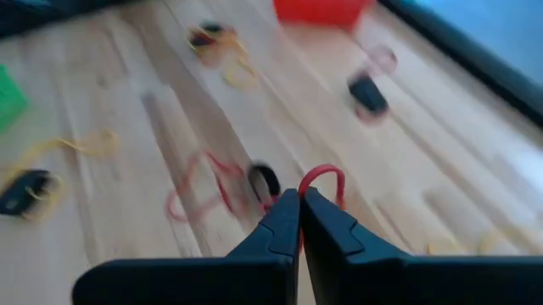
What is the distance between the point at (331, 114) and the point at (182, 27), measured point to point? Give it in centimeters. 28.0 centimeters.
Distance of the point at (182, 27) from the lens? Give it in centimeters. 43.4 centimeters.
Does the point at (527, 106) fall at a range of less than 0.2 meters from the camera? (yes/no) No.
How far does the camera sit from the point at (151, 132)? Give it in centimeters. 33.5 centimeters.
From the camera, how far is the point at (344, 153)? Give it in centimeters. 31.7 centimeters.
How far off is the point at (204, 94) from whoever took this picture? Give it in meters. 0.364 meters.
